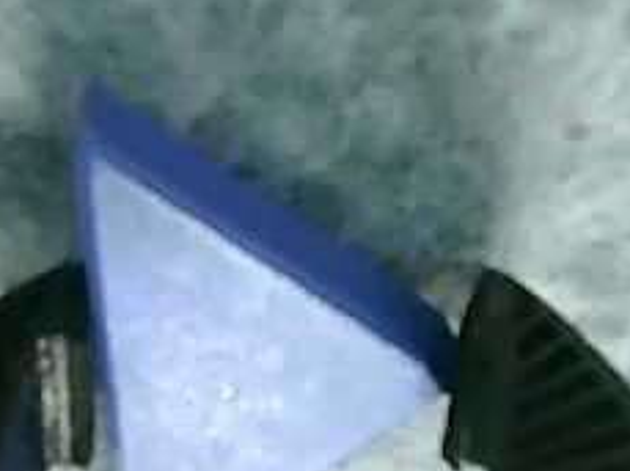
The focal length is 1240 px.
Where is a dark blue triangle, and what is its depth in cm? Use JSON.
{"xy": [221, 384], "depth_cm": 11.1}
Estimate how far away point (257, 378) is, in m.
0.110
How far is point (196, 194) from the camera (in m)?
0.104
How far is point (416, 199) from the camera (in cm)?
11.8
